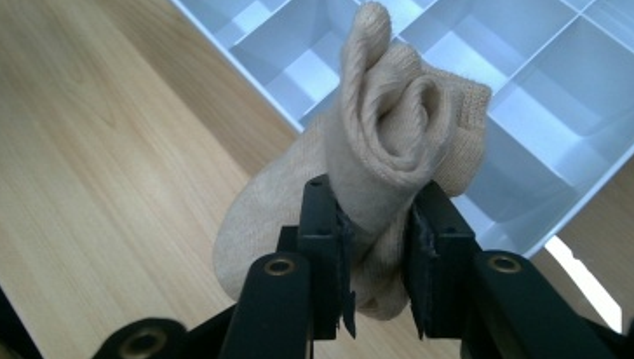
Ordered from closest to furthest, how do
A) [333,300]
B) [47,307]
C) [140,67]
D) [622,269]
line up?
[333,300]
[622,269]
[47,307]
[140,67]

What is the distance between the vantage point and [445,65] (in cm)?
25.7

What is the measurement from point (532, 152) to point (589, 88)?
0.086 m

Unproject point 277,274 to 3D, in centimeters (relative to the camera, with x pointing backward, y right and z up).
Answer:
(-6.6, -0.7, -1.6)

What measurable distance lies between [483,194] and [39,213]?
0.997 ft

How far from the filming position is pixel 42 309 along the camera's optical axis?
0.260 metres

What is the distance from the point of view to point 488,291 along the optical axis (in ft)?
0.200

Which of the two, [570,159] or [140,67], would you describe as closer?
[570,159]

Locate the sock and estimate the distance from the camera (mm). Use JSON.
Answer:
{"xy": [394, 135], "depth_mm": 81}

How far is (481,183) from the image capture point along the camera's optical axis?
0.741ft

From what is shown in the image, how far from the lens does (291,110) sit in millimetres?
266

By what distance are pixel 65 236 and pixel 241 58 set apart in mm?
176

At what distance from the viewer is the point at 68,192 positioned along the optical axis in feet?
0.912

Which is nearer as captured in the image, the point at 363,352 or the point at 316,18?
the point at 363,352

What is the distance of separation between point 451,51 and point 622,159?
5.35 inches

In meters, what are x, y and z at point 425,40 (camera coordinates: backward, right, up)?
(-0.245, 0.072, 0.091)

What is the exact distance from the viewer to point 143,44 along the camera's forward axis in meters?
0.300

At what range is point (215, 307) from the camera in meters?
0.244
